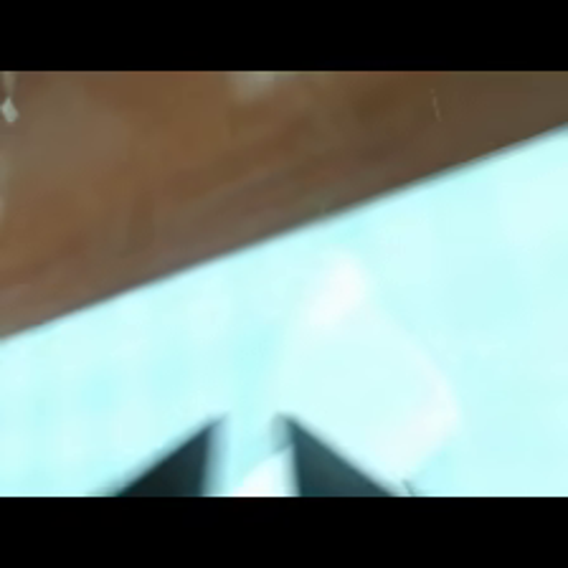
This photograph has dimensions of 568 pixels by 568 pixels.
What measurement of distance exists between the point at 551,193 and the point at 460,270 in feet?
0.200

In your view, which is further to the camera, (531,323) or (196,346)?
(196,346)

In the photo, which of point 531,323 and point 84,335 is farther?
point 84,335

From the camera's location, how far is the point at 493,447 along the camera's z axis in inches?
11.88

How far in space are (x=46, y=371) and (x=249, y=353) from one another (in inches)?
8.93

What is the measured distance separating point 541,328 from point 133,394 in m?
0.297

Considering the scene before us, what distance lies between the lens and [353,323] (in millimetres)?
367

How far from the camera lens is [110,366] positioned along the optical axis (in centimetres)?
48.7

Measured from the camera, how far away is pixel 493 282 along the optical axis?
0.323 metres

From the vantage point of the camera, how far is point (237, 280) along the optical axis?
42.9 cm

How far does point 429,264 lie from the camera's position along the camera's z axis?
1.139 ft

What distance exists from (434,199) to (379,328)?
0.086 metres

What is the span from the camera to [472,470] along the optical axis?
0.305 metres

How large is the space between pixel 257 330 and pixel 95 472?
0.182 m

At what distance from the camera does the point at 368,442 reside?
34.1 centimetres

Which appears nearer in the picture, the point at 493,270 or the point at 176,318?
the point at 493,270

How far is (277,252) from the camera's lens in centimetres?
41.4

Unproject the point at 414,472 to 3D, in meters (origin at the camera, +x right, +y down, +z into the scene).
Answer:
(0.093, 0.087, 0.322)

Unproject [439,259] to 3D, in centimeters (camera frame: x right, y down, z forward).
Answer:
(11.5, -3.4, 34.5)

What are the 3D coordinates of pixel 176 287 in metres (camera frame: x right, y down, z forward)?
(-0.056, -0.023, 0.464)

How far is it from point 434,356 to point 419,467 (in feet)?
0.206
